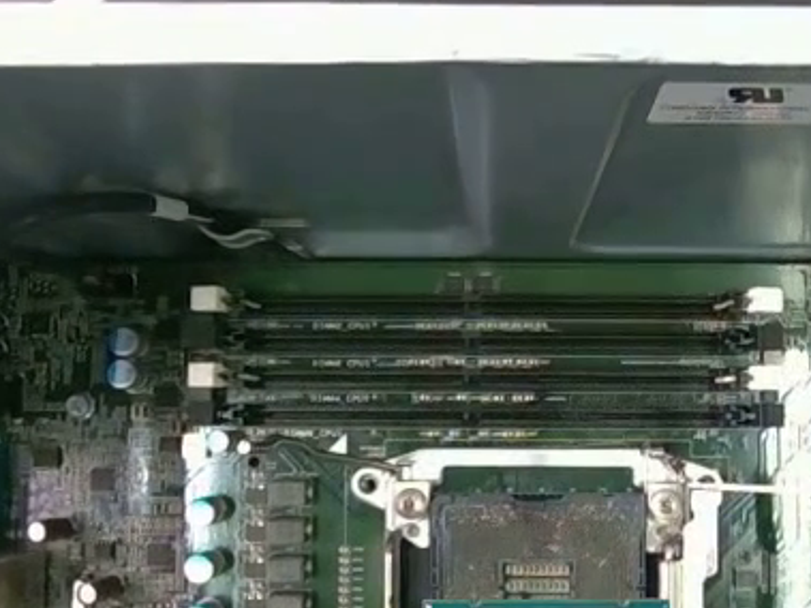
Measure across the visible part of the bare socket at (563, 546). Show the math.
Real span ~ 5.6 cm
Opposite edges: (435, 546), (640, 546)
Span in the image = 640 - 435 = 205 px
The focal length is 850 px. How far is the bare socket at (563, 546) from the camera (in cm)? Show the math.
Depth = focal length * real span / span in the image = 850 * 5.6 / 205 = 23.2 cm
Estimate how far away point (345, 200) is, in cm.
18.8
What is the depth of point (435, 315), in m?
0.239
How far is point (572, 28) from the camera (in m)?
0.091
